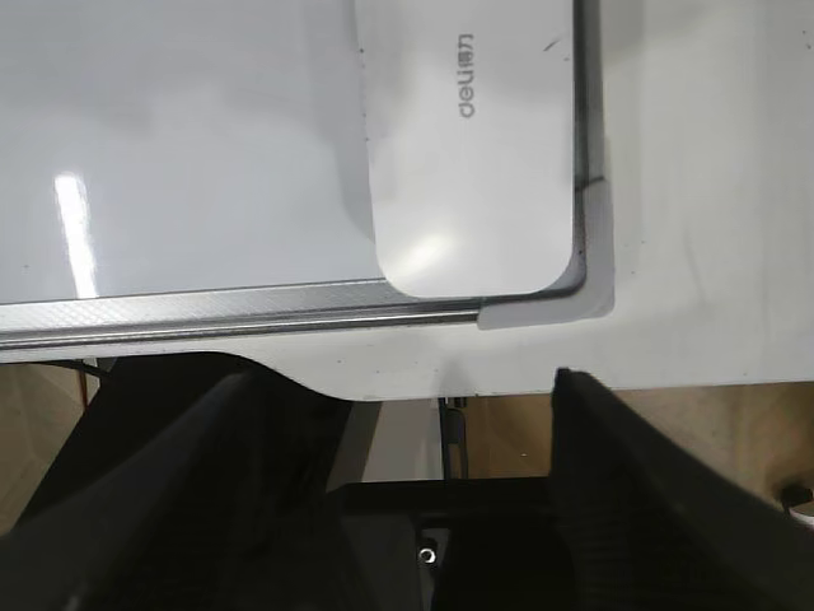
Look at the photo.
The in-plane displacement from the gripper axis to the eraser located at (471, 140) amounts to 21mm to the right and 36mm up.
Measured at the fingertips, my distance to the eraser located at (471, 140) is 92mm.
